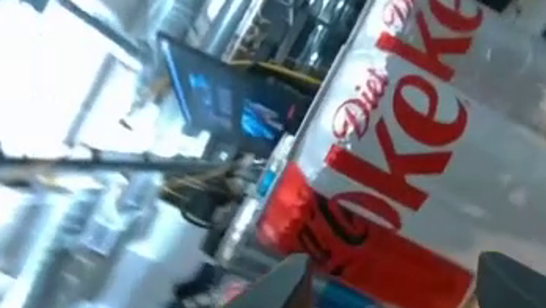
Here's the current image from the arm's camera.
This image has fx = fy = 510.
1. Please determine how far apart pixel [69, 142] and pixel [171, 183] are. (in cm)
About 77.7 centimetres
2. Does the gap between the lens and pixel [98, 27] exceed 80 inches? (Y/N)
Y
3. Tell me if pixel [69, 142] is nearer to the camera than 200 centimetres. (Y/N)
N
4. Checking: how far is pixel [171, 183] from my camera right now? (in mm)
About 4194 millimetres
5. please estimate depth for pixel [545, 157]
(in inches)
About 7.6 inches
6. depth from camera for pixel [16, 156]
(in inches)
About 144.7 inches
